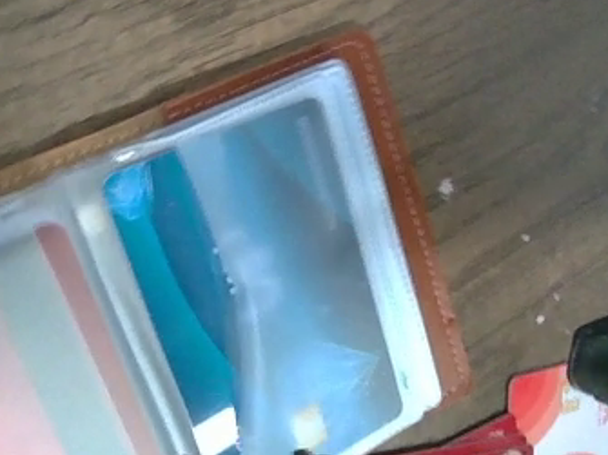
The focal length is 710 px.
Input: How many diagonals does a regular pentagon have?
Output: A regular pentagon has five diagonals.
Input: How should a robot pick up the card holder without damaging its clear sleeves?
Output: Gently, by its brown edge
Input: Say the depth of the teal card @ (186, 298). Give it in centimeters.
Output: 15.1 centimeters
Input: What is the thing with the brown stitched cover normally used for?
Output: Storing and carrying cards
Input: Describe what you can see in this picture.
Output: An open brown card holder with cards in clear plastic sleeves lies on a wood-grain surface, with red and white items and part of a black object at the lower right.
